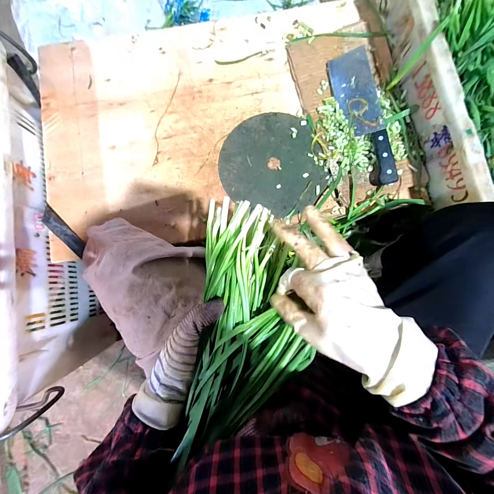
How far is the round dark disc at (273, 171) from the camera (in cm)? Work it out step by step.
Edge pixels: (218, 173), (327, 173)
True size: about 21.2 cm
Size in pixels = 327 - 218 = 109 px
Focal length: about 230 px
Distance = focal length * true size / size in pixels = 230 * 21.2 / 109 = 44.7 cm
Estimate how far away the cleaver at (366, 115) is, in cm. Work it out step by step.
Edge pixels: (344, 53), (381, 186)
True size: about 26.2 cm
Size in pixels = sqrt((381 - 344)^2 + (186 - 53)^2) = 138 px
Distance = focal length * true size / size in pixels = 230 * 26.2 / 138 = 43.7 cm
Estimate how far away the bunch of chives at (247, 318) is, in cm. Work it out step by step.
Edge pixels: (225, 197), (187, 461)
True size: about 31.4 cm
Size in pixels = sqrt((225 - 187)^2 + (461 - 197)^2) = 267 px
Distance = focal length * true size / size in pixels = 230 * 31.4 / 267 = 27.0 cm
